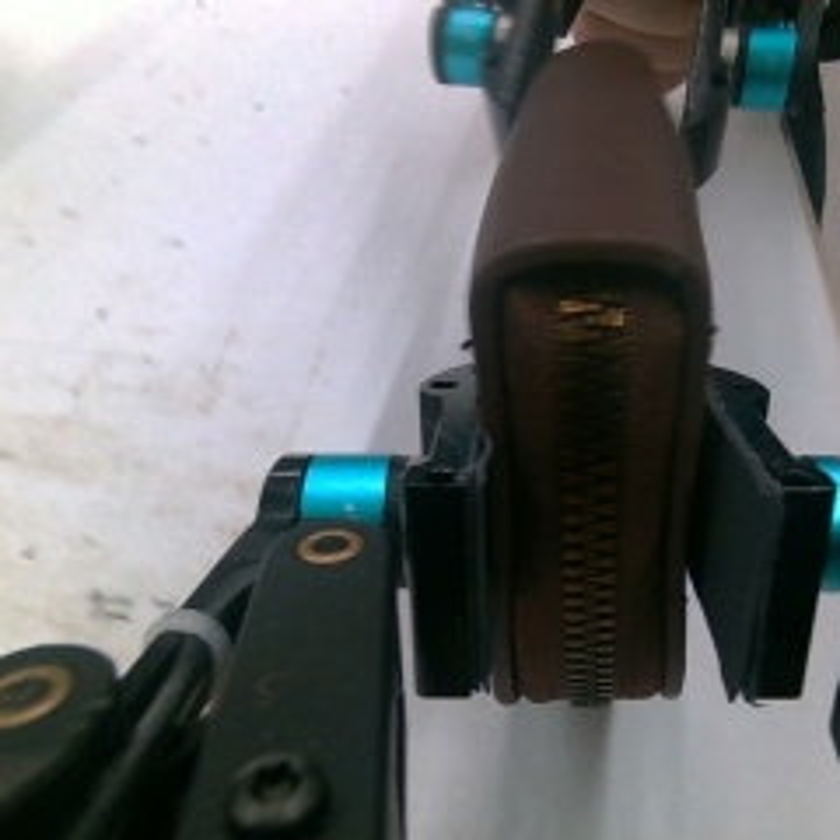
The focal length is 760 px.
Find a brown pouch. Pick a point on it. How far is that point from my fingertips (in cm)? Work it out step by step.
Where the fingertips would meet: pixel (586, 432), depth ≈ 11.2 cm
Brown pouch: pixel (593, 267), depth ≈ 7.6 cm
Ahead = object depth - fingertip depth = 7.6 - 11.2 = -3.6 cm
Right of the fingertips ≈ -0.2 cm
Down from the fingertips ≈ -1.7 cm
Total distance = √(ahead² + right² + down²) = √((-3.6)² + (-0.2)² + (-1.7)²) = 4.0 cm
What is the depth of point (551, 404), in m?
0.082
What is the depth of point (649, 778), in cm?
13.6
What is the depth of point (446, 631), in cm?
8.3
